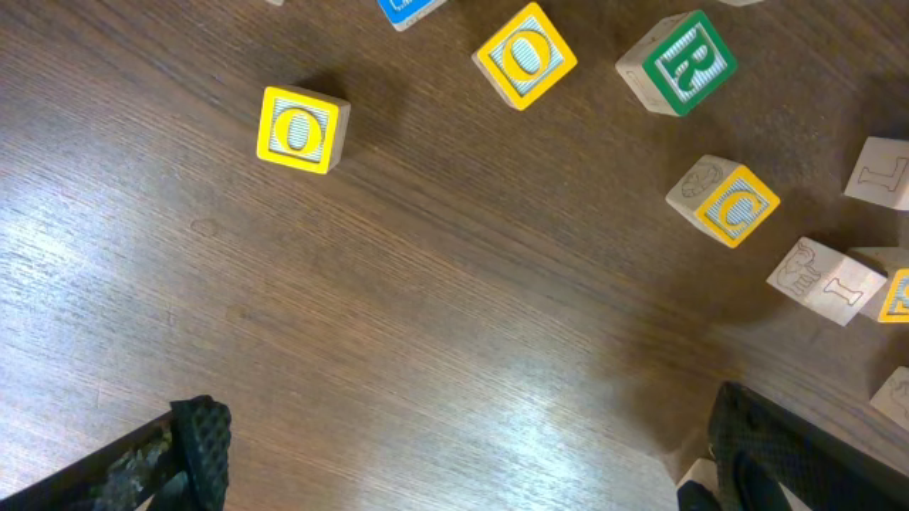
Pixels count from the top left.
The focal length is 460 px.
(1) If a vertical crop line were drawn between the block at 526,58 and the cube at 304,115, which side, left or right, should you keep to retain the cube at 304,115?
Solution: left
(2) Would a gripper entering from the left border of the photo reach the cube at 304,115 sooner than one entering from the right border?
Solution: yes
